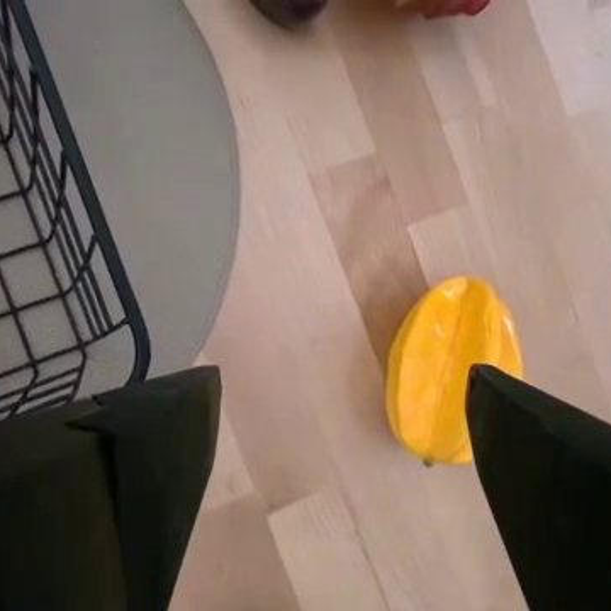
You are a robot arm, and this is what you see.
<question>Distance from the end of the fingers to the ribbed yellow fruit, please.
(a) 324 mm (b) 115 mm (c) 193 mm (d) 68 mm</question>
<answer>c</answer>
